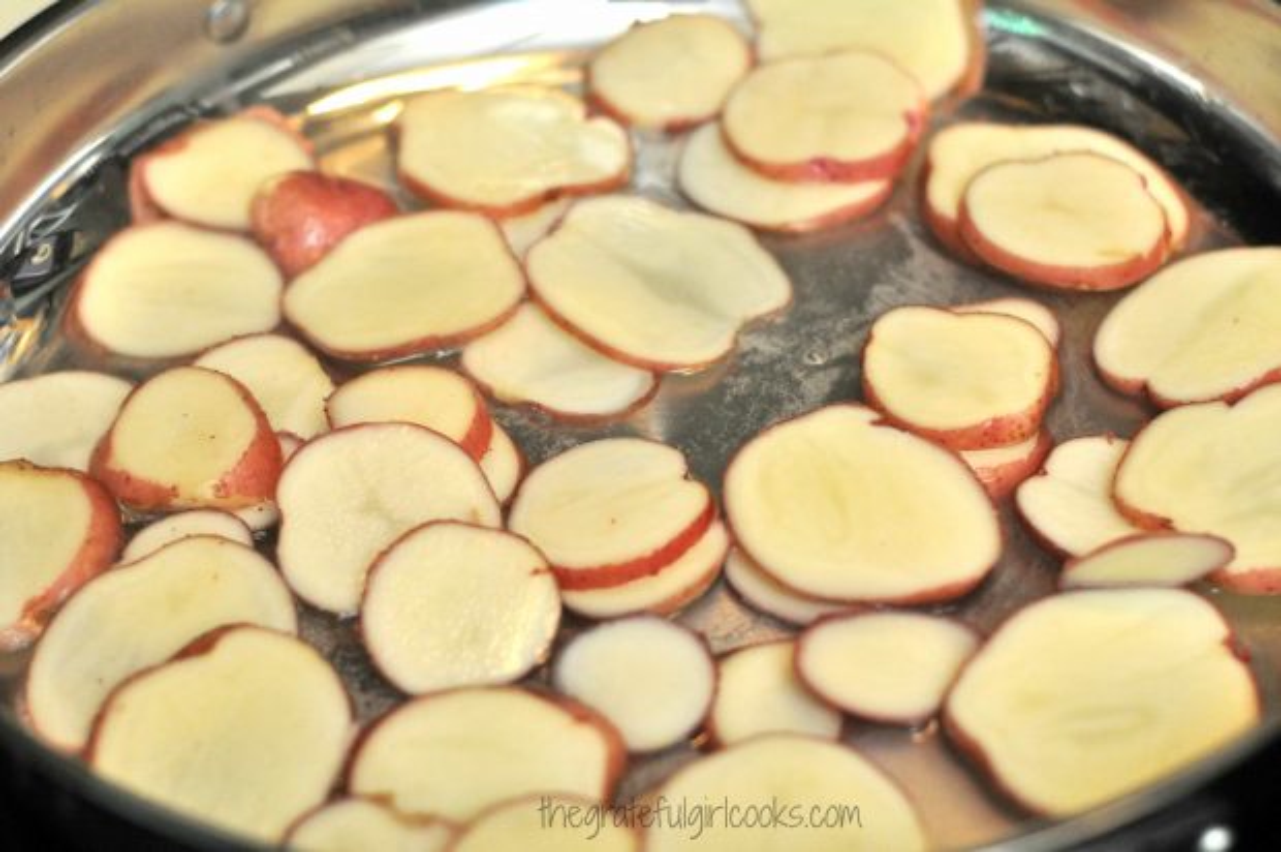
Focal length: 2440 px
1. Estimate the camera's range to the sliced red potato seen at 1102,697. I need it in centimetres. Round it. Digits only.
46
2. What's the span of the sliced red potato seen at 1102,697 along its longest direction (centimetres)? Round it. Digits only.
6
